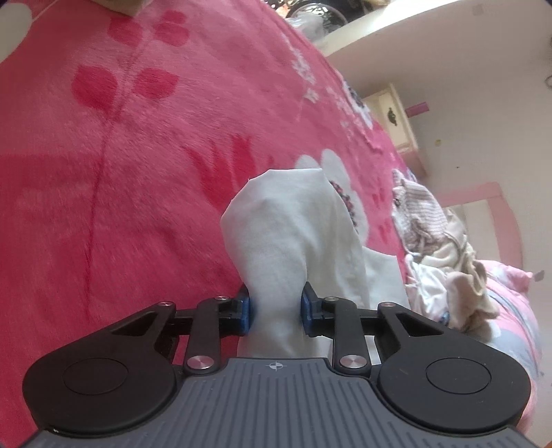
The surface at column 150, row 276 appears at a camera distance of 16.4cm.
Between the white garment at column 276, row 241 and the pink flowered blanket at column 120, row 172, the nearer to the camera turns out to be the white garment.
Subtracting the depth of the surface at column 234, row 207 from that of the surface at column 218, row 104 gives 10.7cm.
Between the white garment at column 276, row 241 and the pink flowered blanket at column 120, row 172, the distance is 12.4cm.
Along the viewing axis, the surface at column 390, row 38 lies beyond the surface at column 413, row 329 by 108.6cm.
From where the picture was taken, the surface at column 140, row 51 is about 18.2cm away.
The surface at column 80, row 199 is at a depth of 13.3cm.
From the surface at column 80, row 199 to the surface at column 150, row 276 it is 7.2cm.
